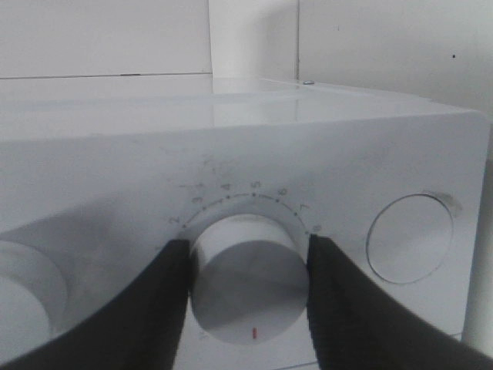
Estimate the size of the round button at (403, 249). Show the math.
True size ≈ 3.6 cm
Endpoints: (388, 282), (429, 195)
Size in pixels = √((429 - 388)² + (282 - 195)²) = 96 px
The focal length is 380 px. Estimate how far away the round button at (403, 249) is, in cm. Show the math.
Depth = focal length × true size / size in pixels = 380 × 3.6 / 96 = 14.2 cm
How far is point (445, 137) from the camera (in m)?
0.14
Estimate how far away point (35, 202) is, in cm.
11.3
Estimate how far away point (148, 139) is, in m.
0.12
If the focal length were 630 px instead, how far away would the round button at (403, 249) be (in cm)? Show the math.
Depth = focal length × true size / size in pixels = 630 × 3.6 / 96 = 23.6 cm
